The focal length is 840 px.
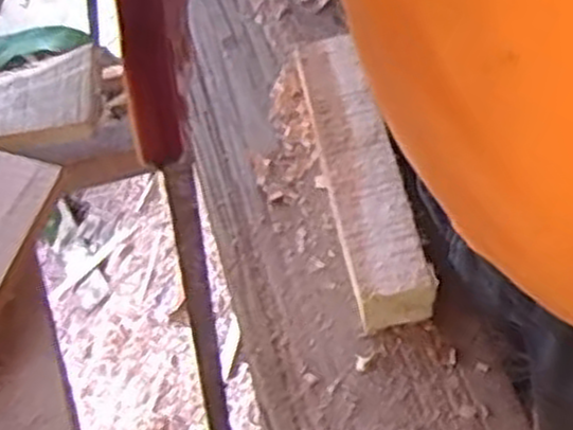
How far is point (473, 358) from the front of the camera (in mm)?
527

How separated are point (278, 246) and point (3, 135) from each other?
0.769 feet

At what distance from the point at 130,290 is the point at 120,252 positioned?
0.133 metres

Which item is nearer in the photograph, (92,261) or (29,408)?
(29,408)

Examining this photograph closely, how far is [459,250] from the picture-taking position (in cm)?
51.6

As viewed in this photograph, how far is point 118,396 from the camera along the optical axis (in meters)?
1.523

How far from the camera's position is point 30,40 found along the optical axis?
1.665 m

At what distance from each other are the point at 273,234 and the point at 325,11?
232 mm

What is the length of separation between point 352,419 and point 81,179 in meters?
0.333

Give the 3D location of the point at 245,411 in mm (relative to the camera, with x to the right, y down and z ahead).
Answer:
(-60, 297, 1288)

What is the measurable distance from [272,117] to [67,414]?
10.51 inches

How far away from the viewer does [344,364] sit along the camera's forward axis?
0.542 m

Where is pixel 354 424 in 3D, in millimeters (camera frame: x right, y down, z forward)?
(42, 129, 519)

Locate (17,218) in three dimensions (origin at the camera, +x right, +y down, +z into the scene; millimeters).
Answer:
(-182, 2, 589)

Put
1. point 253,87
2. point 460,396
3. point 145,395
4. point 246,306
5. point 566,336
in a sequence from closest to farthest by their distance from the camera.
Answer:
1. point 566,336
2. point 460,396
3. point 246,306
4. point 253,87
5. point 145,395

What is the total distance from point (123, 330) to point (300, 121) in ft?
3.449

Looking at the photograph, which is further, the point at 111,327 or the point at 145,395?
the point at 111,327

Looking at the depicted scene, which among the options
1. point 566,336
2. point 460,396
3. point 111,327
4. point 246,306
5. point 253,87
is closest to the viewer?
point 566,336

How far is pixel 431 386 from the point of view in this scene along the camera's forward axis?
0.525 m

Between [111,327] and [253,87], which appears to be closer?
[253,87]

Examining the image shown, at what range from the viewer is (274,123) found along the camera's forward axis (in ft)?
2.174

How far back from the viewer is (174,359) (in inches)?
56.18

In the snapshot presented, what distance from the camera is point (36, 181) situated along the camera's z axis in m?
0.601
